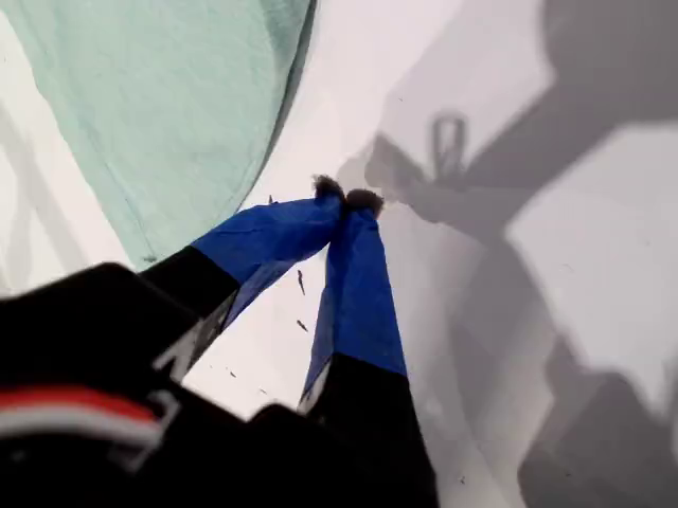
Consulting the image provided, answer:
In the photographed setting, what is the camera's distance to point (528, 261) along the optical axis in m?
0.14

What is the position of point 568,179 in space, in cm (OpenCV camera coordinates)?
(5.7, -1.8, 12.7)

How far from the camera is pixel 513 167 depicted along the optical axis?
13.5 cm

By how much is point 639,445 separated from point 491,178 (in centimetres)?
7.8

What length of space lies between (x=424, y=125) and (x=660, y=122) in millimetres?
58

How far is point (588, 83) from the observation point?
119 mm

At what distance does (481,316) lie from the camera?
153 mm

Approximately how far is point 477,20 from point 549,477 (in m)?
0.13

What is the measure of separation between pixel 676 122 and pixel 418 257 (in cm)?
7.5

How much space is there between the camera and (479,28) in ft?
0.43

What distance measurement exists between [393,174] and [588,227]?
5.8 cm

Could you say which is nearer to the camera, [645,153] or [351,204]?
[645,153]

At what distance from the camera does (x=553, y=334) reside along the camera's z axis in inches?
5.50

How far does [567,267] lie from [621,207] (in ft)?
0.06

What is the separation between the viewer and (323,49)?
0.539 ft

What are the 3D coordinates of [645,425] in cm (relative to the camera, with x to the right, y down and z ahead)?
(7.7, 4.3, 13.1)

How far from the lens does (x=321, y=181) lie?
179 millimetres

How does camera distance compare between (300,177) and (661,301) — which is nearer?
(661,301)

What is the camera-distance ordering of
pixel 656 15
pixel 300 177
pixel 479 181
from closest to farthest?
pixel 656 15, pixel 479 181, pixel 300 177

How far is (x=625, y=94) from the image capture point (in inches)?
4.52

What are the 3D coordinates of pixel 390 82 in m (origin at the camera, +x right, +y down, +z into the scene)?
(0.016, -0.050, 0.153)

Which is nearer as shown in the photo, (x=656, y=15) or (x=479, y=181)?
(x=656, y=15)

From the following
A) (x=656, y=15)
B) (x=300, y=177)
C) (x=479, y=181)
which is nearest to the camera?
(x=656, y=15)
